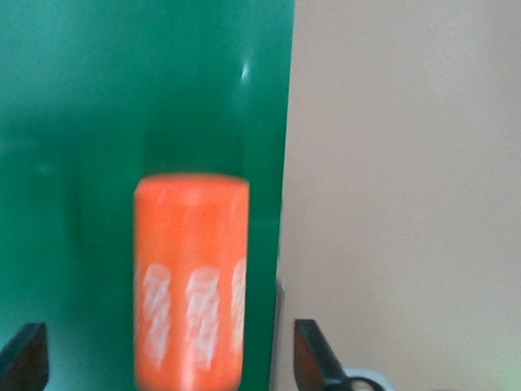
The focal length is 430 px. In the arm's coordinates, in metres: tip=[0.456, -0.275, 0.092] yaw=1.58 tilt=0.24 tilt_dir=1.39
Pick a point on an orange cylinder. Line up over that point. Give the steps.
Orange cylinder: at (191, 290)
Where the gripper would land: (173, 331)
Gap right in the picture ≈ 0.006 m
Gap up in the picture ≈ 0.018 m
Picture right, in the arm's axes = (cos(yaw), sin(yaw)) = (cos(1.58), sin(1.58)) = (-0.009, 1.000)
Picture up, in the arm's axes = (-sin(yaw), cos(yaw)) = (-1.000, -0.009)
Move = gap right × picture right + gap up × picture up = 0.006 × (-0.009, 1.000) + 0.018 × (-1.000, -0.009) = (-0.018, 0.006) m
Target = tip + move = (0.456, -0.275) + (-0.018, 0.006) = (0.438, -0.269) m
Distance to move = √((-0.018)² + 0.006²) = 0.019 m
Lined up to begin with (within 0.02 m)? 0.019 < 0.02, so yes
